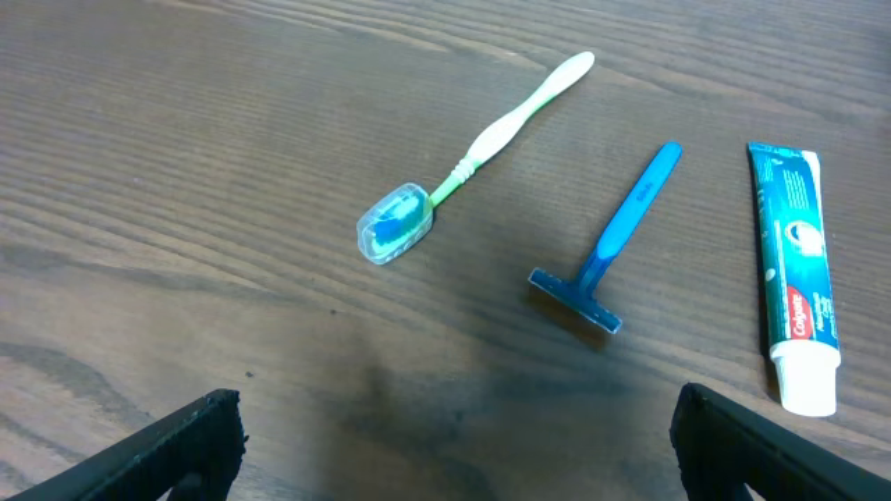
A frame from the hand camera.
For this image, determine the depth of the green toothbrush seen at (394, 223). approx. 20 cm
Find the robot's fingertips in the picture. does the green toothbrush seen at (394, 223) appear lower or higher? higher
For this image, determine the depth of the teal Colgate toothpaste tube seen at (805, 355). approx. 17 cm
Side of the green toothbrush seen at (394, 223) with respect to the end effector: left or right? left
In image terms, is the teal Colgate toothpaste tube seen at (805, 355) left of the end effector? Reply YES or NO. NO
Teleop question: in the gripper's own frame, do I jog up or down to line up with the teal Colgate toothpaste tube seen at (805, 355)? down
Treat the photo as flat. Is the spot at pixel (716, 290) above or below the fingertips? above
